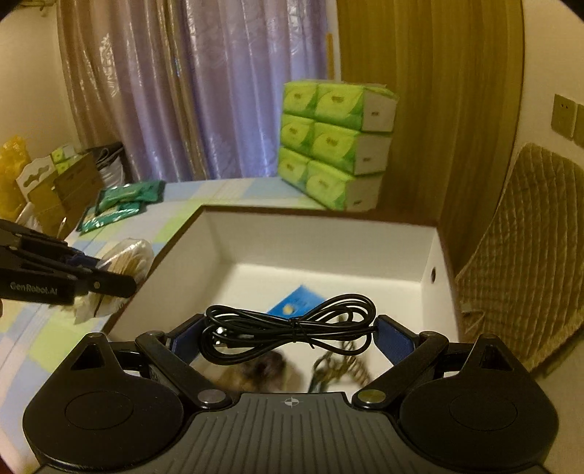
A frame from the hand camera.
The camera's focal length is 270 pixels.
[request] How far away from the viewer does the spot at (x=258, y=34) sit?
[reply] approx. 41.1 inches
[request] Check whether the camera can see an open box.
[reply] yes
